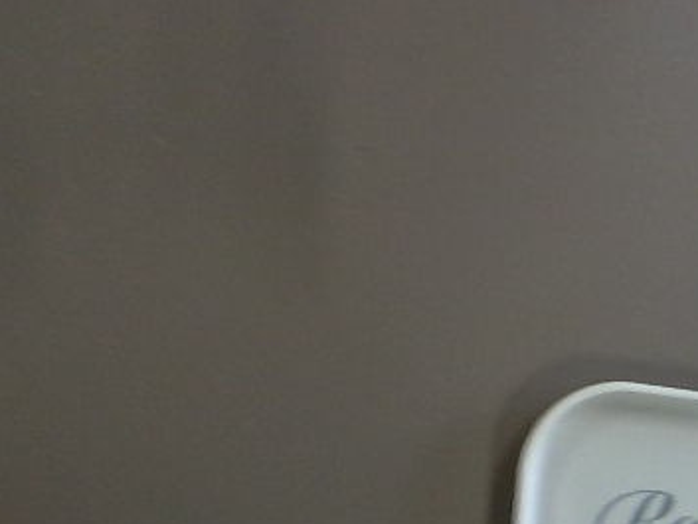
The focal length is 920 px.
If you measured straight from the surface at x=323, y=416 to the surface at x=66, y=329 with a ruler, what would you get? Approx. 0.081 metres.
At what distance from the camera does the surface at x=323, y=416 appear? Approx. 0.287 metres.
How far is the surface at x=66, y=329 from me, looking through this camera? Approx. 0.287 metres.
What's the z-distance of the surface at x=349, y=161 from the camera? Approx. 0.290 metres.
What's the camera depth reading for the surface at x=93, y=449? Approx. 0.286 metres.
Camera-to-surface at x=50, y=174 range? Approx. 0.289 metres.
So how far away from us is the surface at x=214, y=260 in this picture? Approx. 0.288 metres.
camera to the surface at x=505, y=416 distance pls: Approx. 0.287 metres.
